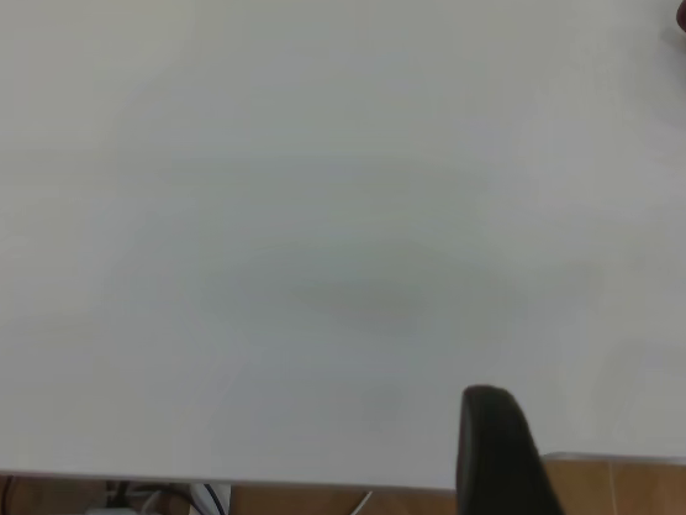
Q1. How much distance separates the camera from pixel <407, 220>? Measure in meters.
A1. about 0.53 m

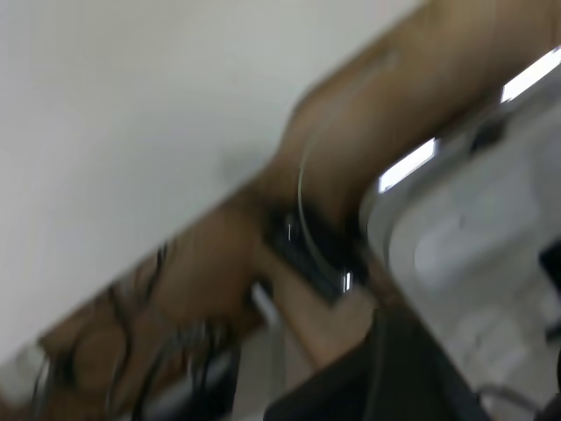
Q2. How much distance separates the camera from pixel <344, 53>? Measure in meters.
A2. about 0.38 m

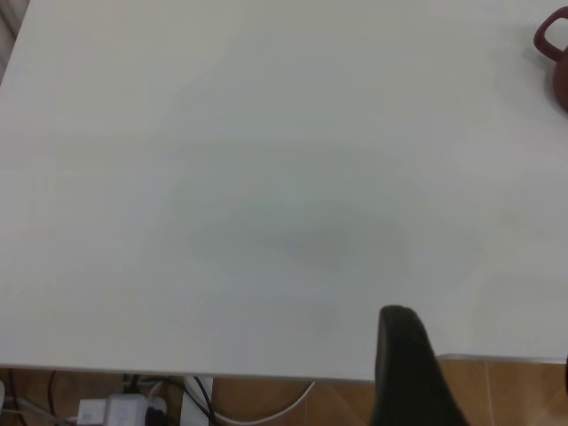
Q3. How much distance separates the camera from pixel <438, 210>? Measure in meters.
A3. about 0.52 m

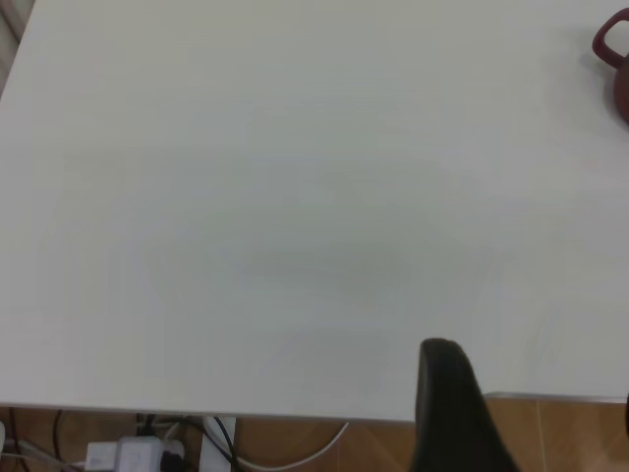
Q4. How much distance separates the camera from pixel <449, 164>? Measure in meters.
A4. about 0.54 m

